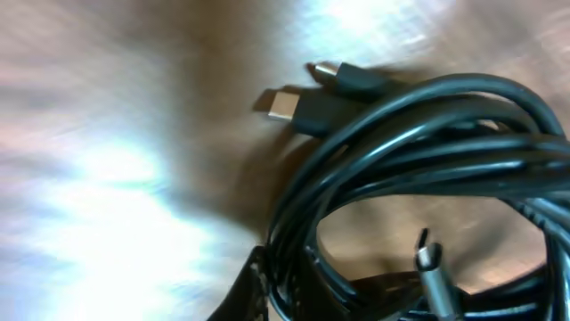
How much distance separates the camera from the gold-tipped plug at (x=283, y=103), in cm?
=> ~8.2 cm
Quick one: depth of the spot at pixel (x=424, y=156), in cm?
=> ~7.6 cm
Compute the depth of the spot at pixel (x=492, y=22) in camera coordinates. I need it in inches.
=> ~3.3 in
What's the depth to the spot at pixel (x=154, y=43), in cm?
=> ~7.4 cm
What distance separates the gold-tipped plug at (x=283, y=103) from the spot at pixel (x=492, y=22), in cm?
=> ~6.7 cm
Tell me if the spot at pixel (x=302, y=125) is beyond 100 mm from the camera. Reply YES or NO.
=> NO
